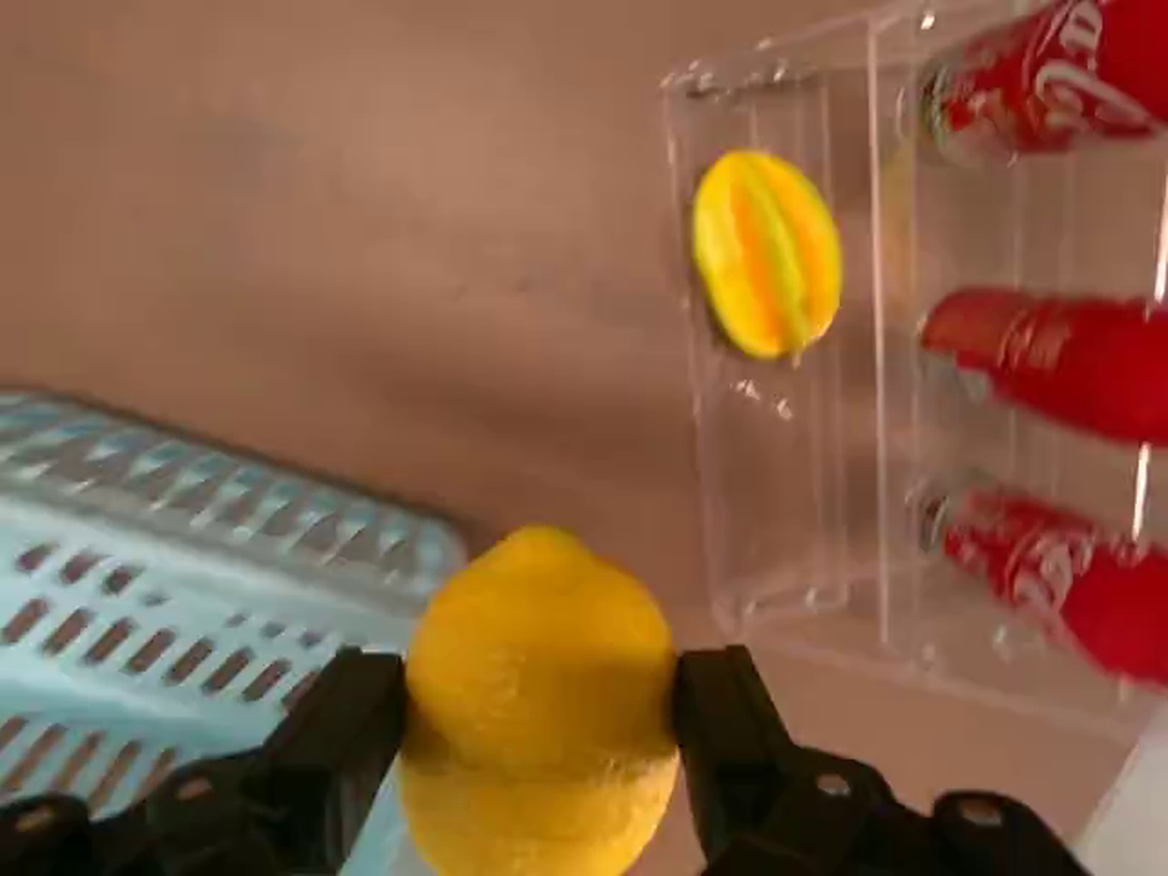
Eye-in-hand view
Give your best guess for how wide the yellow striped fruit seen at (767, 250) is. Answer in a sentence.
It measures about 0.070 m.
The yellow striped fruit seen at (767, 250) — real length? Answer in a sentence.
It's about 0.102 m long.
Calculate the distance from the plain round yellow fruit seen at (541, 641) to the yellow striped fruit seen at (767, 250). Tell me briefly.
About 0.262 m apart.
